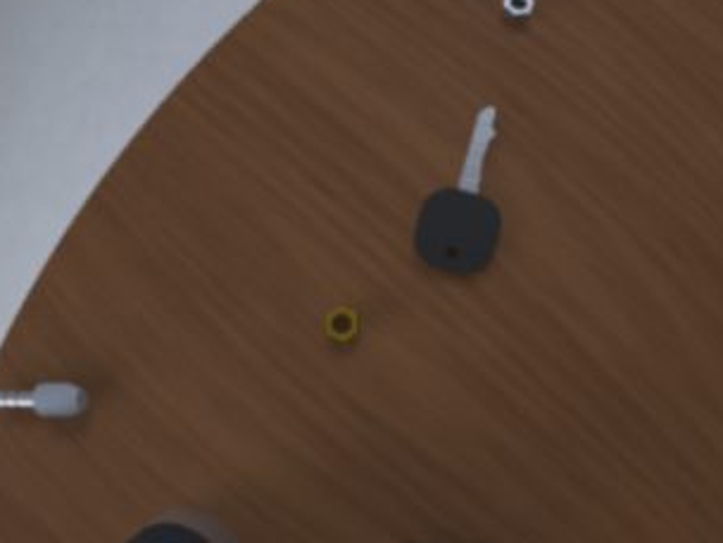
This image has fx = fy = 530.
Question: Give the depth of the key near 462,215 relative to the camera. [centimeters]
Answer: 16.7 centimeters

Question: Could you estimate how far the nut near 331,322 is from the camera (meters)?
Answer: 0.168 meters

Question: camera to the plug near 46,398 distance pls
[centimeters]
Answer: 17.5 centimeters

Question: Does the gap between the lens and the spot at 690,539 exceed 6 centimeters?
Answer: yep

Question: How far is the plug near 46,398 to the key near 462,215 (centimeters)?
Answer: 16.6 centimeters

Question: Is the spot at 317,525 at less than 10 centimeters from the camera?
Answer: nope

